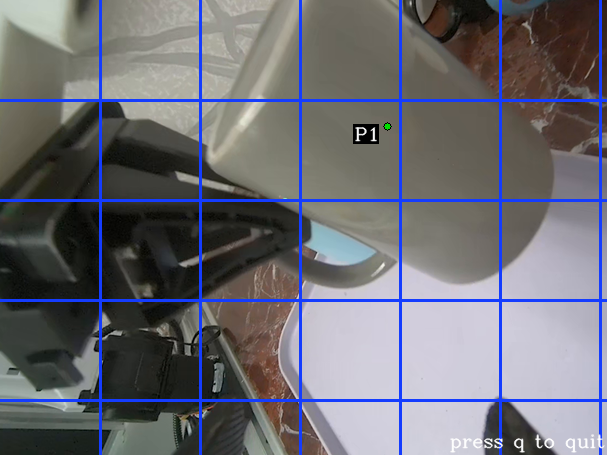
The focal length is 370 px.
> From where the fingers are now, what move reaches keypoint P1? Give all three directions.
1.0 cm right, 5.7 cm up and 4.5 cm forward, relative to the hand.
